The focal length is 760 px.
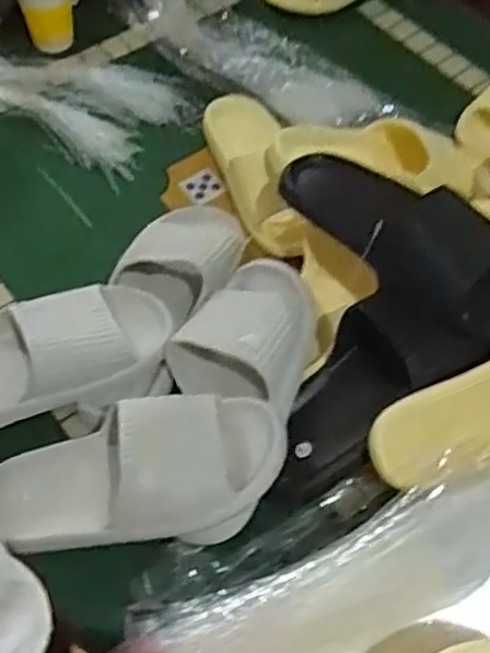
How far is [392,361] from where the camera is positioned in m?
0.649

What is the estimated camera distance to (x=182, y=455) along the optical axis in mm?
594

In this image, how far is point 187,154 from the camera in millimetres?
887

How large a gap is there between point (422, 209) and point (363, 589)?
12.35 inches

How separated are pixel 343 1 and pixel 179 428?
0.707 metres

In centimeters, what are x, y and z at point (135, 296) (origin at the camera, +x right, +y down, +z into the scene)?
(-10.4, -2.6, 71.8)

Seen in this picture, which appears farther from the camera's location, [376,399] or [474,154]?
[474,154]

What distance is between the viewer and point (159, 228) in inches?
31.71

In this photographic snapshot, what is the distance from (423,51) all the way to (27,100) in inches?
19.22

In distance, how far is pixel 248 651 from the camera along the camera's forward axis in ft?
1.814

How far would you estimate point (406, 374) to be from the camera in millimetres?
641

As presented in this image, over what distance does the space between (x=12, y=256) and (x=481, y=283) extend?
518 millimetres

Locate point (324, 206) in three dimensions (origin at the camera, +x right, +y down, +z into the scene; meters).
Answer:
(0.075, -0.112, 0.729)

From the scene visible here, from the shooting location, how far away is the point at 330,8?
104.6cm

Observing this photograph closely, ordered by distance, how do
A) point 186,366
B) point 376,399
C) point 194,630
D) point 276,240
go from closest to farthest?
point 194,630 < point 376,399 < point 186,366 < point 276,240

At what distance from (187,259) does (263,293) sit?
91 millimetres

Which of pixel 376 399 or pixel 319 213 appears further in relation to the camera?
pixel 319 213

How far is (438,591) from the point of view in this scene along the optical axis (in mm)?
568

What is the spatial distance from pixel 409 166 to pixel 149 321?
0.314m

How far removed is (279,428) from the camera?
2.069 ft

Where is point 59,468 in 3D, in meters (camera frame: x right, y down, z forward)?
(-0.162, 0.125, 0.651)

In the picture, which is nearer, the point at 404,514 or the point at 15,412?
the point at 404,514

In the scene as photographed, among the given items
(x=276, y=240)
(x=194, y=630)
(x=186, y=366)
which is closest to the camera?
(x=194, y=630)
